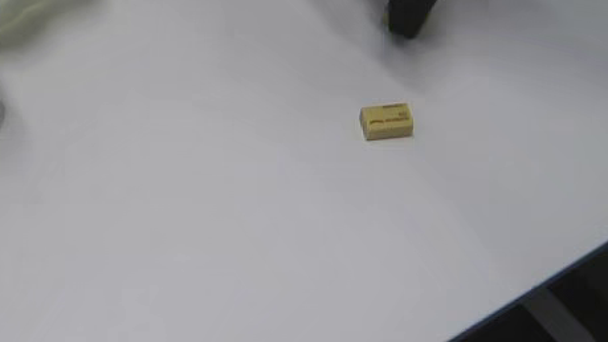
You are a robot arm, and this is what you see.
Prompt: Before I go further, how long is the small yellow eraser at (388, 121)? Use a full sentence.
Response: Tip to tip, the small yellow eraser at (388, 121) measures about 34 millimeters.

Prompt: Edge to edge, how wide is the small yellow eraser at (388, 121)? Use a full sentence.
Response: For the small yellow eraser at (388, 121), the width is 23 millimeters.

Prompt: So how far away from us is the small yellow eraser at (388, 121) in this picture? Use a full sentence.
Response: Seen from the camera, the small yellow eraser at (388, 121) lies at a depth of 440 millimeters.

